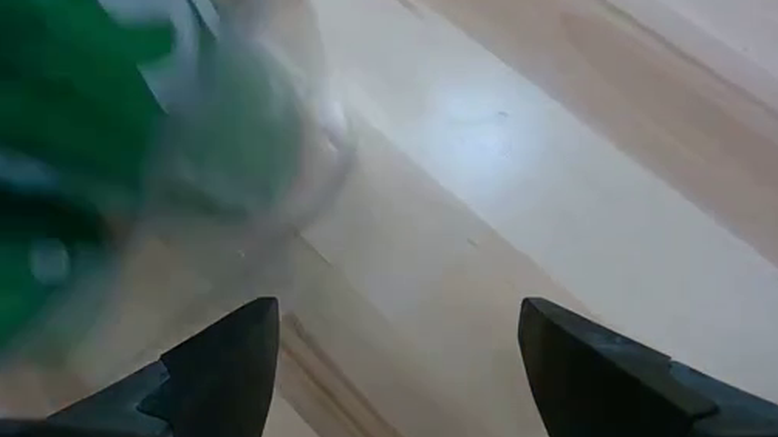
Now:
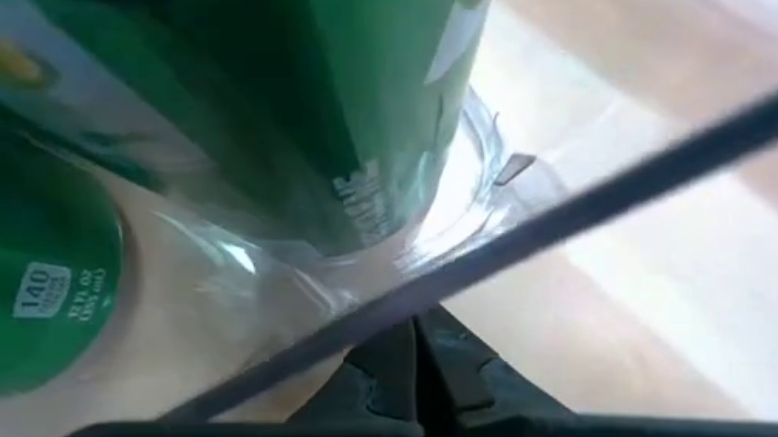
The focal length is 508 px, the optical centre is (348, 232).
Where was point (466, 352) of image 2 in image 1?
on the gripper
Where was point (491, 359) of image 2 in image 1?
on the gripper
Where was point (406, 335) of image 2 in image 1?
on the gripper
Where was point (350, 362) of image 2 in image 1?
on the gripper
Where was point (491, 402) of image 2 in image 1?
on the gripper
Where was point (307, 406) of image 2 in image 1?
on the gripper
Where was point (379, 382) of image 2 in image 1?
on the gripper
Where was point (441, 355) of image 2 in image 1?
on the gripper
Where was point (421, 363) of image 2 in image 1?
on the gripper
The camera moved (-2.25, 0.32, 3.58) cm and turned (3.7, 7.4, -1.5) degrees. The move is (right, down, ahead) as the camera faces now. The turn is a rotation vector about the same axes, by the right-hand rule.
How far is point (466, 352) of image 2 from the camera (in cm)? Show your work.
Match in image 1: it moves with the camera, so can't triangulate
Estimated depth ≈ 7.8 cm
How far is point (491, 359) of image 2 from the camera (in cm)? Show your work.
Match in image 1: it moves with the camera, so can't triangulate
Estimated depth ≈ 7.6 cm
